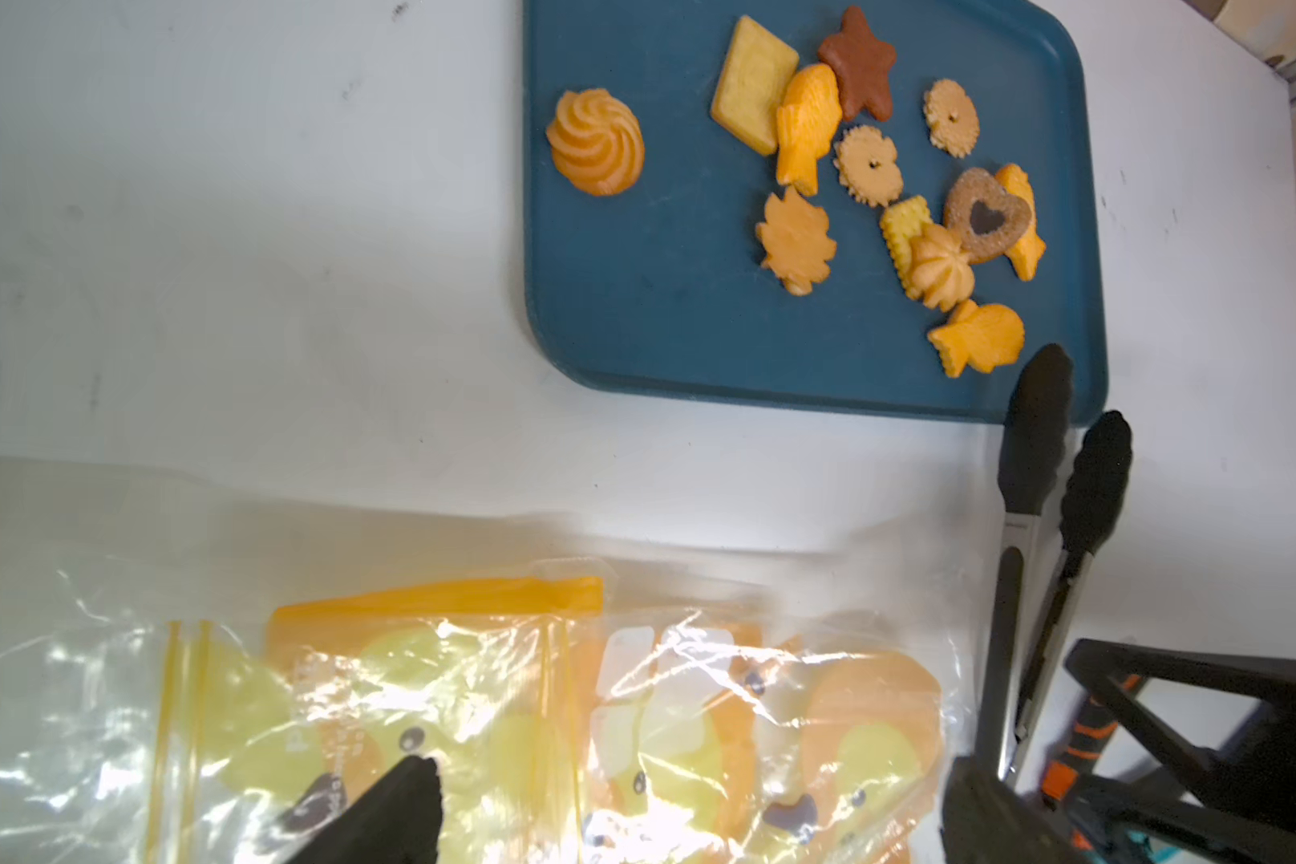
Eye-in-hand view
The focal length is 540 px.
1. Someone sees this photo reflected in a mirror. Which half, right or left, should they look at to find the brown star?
left
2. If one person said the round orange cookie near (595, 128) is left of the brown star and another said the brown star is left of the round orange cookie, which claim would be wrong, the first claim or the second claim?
the second claim
